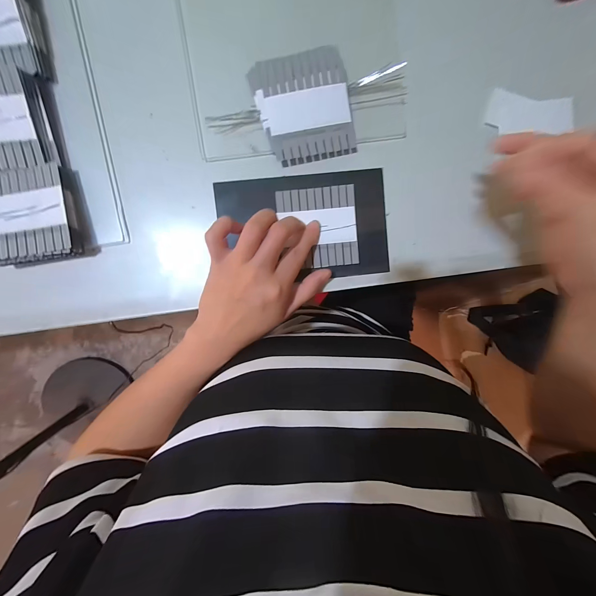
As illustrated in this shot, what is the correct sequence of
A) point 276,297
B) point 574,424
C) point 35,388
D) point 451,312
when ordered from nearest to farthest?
point 276,297, point 574,424, point 451,312, point 35,388

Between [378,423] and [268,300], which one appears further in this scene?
[268,300]

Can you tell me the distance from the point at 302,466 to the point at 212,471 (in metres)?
0.06

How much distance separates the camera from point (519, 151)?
191 millimetres

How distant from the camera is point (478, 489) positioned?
153 mm

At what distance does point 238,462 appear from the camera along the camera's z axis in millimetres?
172

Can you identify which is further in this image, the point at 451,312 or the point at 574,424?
the point at 451,312

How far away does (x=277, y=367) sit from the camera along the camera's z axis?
0.747ft

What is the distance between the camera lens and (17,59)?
218 millimetres

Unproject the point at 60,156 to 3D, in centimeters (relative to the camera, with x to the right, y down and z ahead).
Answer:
(-22.2, -13.2, 23.8)

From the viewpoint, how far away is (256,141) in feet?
0.82

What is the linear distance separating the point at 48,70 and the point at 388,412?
415 mm

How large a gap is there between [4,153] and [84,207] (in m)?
0.07

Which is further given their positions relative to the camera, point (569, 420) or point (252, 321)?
point (569, 420)

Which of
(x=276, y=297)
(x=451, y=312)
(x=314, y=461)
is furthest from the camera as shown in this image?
(x=451, y=312)

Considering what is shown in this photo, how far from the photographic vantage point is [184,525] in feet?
0.49

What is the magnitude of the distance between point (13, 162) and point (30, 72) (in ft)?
0.26

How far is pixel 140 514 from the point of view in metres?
0.16

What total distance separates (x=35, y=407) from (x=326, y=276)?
133.5cm

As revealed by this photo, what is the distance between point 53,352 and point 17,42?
44.46 inches

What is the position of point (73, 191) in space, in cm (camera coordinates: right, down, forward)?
(-21.2, -10.1, 24.2)

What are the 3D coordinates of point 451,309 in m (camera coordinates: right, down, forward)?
(0.316, 0.024, 0.525)

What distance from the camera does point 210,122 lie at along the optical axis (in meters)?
0.24
